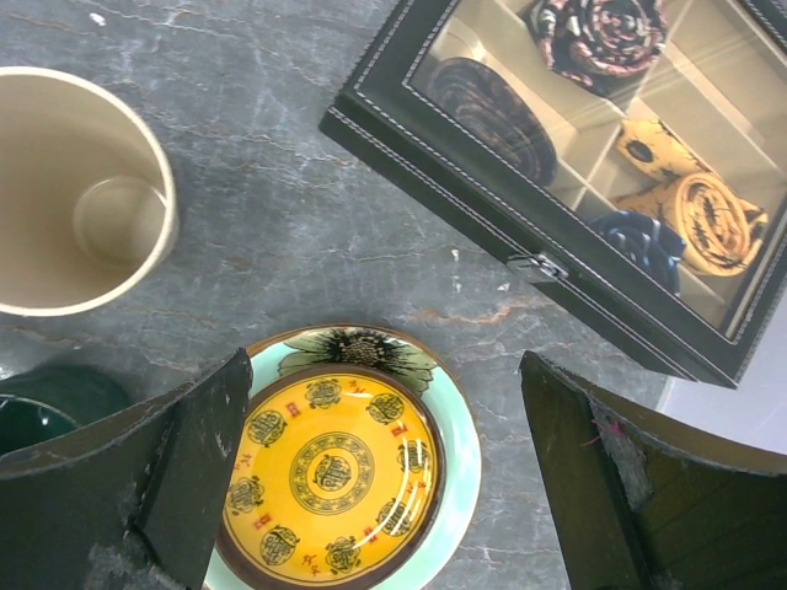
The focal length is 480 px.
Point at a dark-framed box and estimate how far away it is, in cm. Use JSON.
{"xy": [599, 140], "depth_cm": 32.3}
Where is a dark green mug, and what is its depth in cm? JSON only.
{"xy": [47, 402], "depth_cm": 21.2}
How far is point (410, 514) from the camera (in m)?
0.32
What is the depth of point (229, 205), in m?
0.31
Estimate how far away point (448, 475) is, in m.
0.32
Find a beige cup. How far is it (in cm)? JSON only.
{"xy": [89, 212], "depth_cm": 28.4}
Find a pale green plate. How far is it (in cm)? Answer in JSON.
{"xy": [381, 349], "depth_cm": 31.0}
